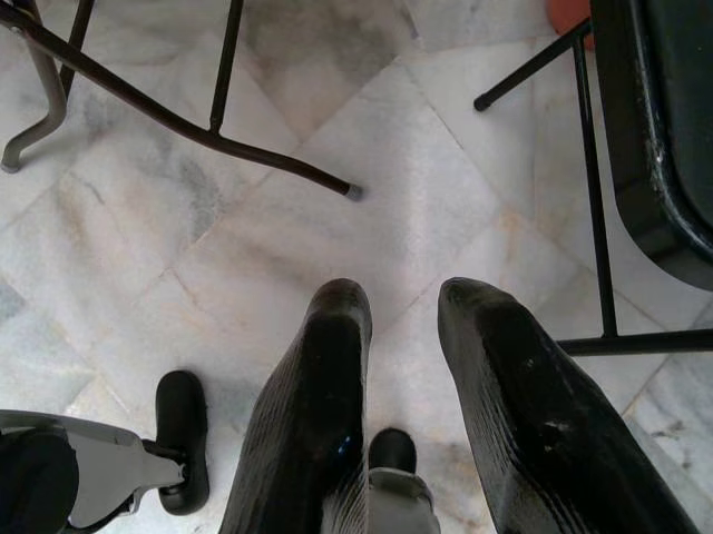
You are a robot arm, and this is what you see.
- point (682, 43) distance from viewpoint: 30 cm
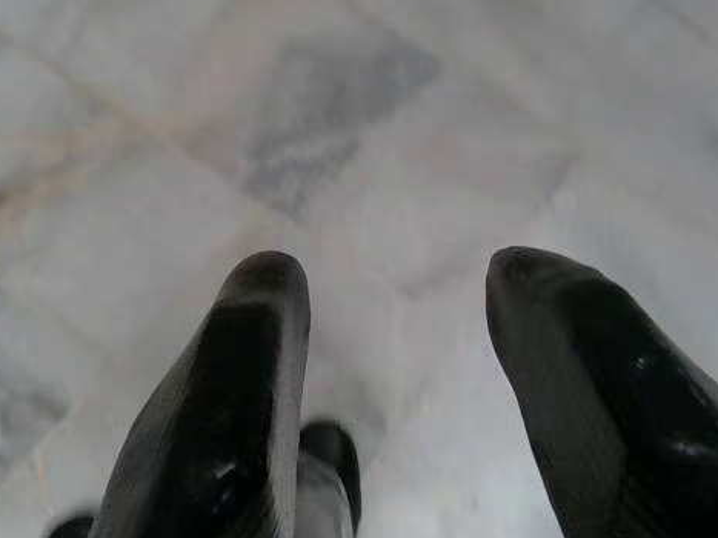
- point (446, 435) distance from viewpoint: 65 cm
